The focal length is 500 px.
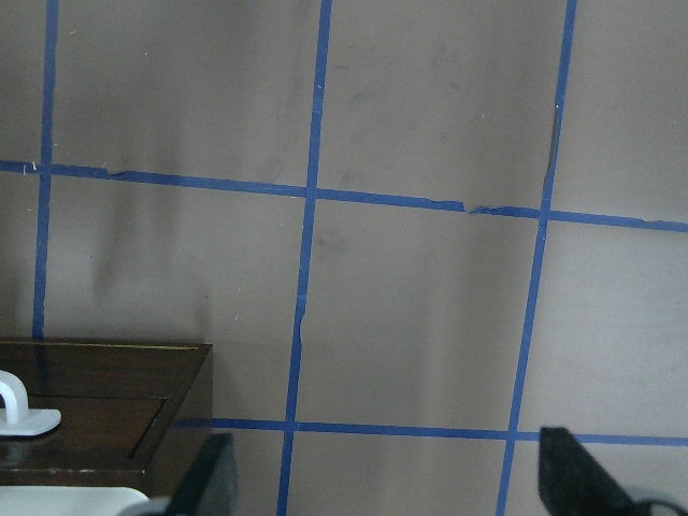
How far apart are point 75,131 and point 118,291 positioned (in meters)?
0.153

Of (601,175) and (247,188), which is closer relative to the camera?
(247,188)

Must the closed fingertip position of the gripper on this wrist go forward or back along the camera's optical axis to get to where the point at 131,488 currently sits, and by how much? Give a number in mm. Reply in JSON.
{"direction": "forward", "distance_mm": 121}

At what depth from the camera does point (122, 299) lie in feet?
1.574

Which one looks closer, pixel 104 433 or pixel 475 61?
pixel 104 433

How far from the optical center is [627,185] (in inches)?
20.19

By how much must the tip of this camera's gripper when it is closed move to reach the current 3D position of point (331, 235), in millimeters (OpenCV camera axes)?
(-26, -81, 331)

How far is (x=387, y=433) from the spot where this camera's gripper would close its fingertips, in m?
0.387

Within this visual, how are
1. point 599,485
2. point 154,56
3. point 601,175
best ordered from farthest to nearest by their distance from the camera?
point 601,175 > point 154,56 > point 599,485

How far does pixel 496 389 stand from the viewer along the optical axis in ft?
1.737

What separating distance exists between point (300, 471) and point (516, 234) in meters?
0.331

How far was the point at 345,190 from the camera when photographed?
0.487 metres

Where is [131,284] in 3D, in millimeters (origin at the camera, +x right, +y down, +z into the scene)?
(-205, 23, 479)

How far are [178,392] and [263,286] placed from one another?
14.4 centimetres

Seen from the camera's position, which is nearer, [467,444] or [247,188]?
[247,188]

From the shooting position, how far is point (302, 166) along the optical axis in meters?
0.480

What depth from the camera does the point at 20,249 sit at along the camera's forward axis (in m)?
0.465

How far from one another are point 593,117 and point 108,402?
506 millimetres

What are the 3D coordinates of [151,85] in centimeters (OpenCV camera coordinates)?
(-17.8, -16.0, 45.7)

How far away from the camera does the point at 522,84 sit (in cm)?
48.8

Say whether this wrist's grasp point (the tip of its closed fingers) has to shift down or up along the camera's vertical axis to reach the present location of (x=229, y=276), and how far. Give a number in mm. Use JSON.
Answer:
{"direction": "up", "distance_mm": 41}

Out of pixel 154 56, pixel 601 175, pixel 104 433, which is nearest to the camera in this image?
pixel 104 433

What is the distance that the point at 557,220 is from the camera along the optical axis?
0.511 m

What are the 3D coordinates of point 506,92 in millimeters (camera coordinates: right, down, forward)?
(158, -164, 488)

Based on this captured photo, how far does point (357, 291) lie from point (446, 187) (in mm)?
137

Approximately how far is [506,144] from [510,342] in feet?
0.668

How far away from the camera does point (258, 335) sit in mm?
498
